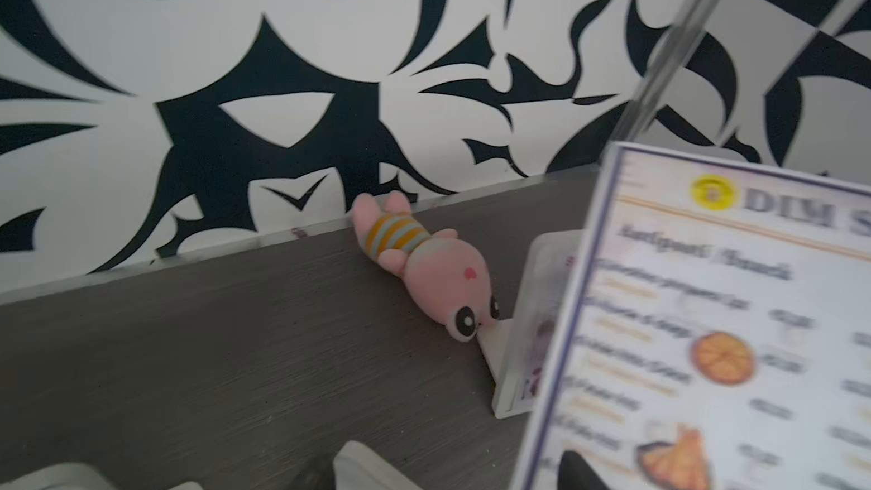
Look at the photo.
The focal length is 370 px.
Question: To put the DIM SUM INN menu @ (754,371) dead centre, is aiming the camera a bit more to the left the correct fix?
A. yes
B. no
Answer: B. no

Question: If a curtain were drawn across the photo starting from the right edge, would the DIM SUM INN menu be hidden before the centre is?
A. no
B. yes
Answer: B. yes

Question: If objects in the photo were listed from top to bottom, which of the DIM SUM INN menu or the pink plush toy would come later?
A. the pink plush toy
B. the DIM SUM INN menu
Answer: B. the DIM SUM INN menu

